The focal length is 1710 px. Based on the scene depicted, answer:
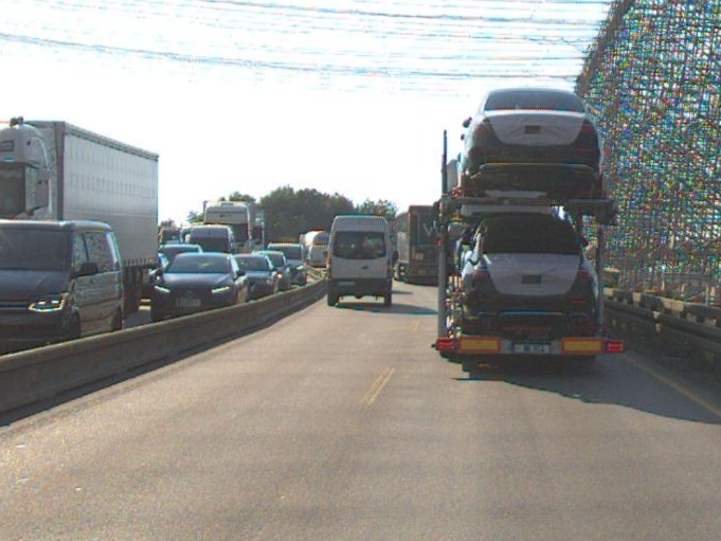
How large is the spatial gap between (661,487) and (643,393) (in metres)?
8.47

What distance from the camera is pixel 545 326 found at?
2381cm

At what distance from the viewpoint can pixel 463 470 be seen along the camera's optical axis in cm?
1248

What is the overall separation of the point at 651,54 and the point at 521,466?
64599 millimetres

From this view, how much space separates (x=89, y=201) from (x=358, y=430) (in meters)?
23.7

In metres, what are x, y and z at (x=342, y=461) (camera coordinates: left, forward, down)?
(0.13, 13.05, 1.37)

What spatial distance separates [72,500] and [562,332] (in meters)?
15.9

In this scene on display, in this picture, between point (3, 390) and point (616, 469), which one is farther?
point (3, 390)

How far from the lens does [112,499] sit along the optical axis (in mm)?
11115

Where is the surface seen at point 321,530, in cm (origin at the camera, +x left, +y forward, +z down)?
(21, 967, 139)

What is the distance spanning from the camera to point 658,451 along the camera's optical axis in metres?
13.6

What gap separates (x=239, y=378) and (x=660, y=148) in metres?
51.1

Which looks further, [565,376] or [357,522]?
[565,376]

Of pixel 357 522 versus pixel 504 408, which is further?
pixel 504 408

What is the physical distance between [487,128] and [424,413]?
6.24 meters

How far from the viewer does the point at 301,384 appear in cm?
2069

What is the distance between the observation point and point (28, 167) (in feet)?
107

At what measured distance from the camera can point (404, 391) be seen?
20132 mm

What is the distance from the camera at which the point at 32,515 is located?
1031 centimetres

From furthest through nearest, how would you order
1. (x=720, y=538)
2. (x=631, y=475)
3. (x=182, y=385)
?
(x=182, y=385) → (x=631, y=475) → (x=720, y=538)

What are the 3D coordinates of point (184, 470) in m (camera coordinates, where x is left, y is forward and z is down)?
(1.24, 12.47, 1.36)

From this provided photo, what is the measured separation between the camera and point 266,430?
15.5 m

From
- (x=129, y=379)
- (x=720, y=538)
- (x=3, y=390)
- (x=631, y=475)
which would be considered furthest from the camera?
(x=129, y=379)
